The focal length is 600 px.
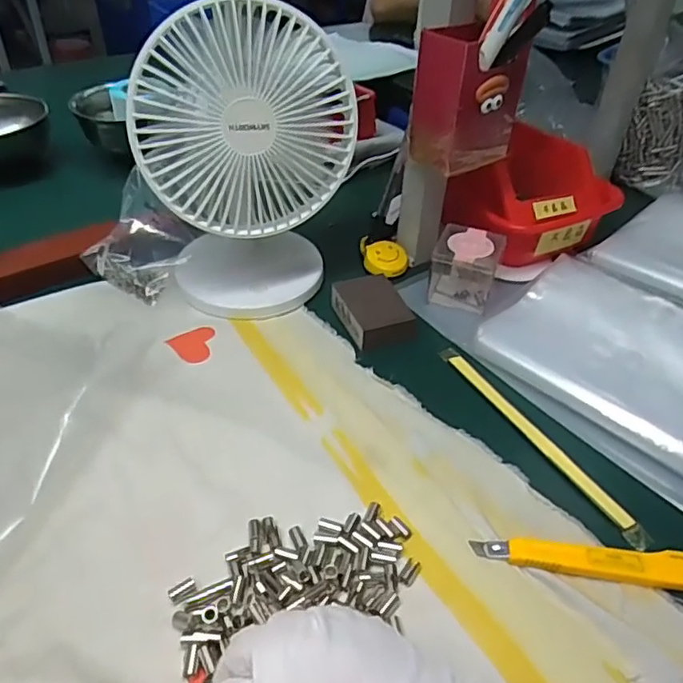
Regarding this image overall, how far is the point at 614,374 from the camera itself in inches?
18.04

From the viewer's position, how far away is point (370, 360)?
48.4 centimetres

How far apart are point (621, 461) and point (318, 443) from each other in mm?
209

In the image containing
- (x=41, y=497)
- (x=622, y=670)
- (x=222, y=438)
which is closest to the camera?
(x=622, y=670)

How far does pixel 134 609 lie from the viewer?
0.33m

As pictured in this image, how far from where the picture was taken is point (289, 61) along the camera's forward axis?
0.43 meters

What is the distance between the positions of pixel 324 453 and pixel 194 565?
0.11m

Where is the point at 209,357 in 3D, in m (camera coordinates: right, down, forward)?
(-0.106, 0.013, 0.481)

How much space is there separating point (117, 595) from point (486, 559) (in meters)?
0.21

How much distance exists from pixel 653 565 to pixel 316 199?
34.3 centimetres

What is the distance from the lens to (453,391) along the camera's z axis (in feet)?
1.52

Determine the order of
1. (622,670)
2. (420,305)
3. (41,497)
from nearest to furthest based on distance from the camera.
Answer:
(622,670) < (41,497) < (420,305)

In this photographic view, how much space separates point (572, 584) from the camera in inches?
13.44

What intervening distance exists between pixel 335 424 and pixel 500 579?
0.15m

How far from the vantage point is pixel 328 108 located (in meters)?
0.46

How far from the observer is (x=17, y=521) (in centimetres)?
34.7

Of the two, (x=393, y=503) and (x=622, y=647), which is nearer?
(x=622, y=647)

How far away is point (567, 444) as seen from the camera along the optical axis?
0.43 metres

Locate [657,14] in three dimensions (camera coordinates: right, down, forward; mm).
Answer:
(331, -342, 626)

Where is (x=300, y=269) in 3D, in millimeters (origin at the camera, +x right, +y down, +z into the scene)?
(-39, -67, 561)

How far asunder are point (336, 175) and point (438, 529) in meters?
0.28

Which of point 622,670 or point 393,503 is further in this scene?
point 393,503

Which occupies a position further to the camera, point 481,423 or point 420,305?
point 420,305
